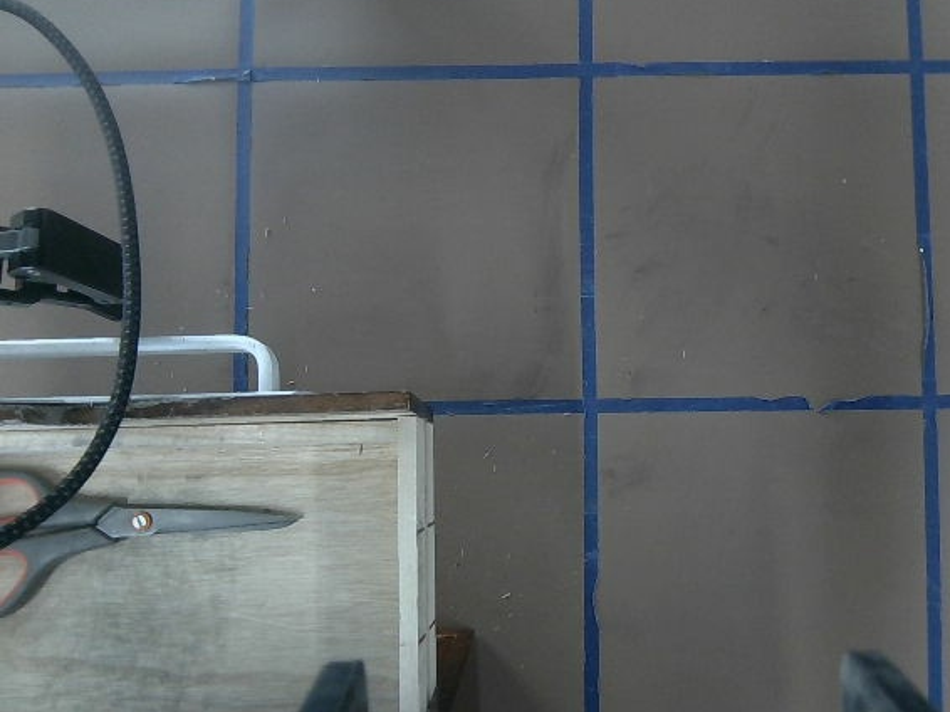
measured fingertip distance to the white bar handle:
13 inches
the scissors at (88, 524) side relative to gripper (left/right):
left
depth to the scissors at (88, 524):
16 inches
